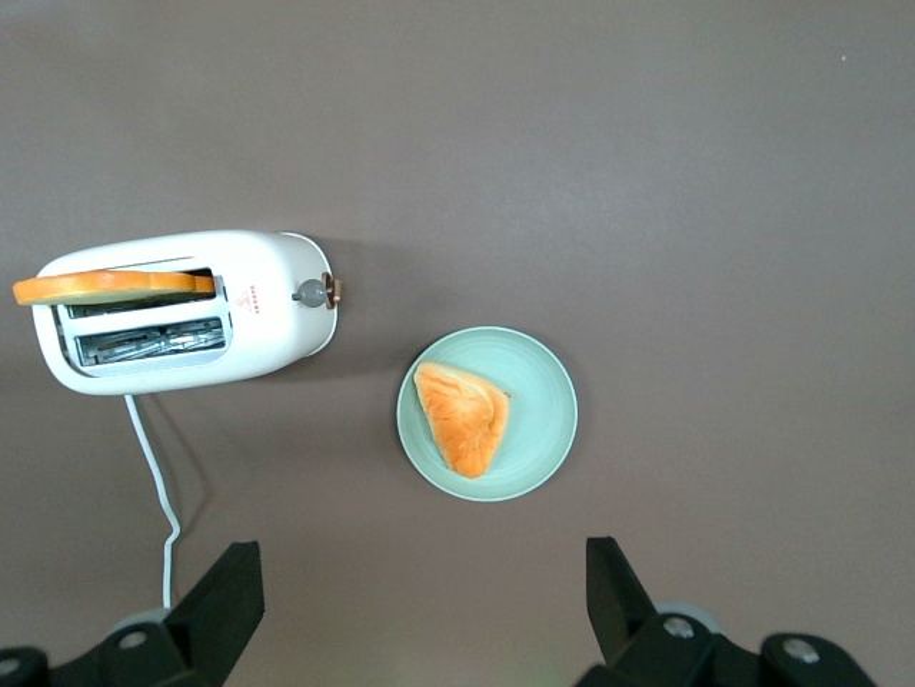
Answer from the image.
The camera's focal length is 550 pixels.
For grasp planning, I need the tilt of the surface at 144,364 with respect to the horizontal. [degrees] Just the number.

30

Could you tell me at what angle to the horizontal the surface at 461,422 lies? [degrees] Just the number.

9

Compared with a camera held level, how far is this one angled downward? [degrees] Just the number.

82

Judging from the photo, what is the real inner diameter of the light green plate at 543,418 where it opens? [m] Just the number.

0.183

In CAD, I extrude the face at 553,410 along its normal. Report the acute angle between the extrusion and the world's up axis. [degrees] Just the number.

7

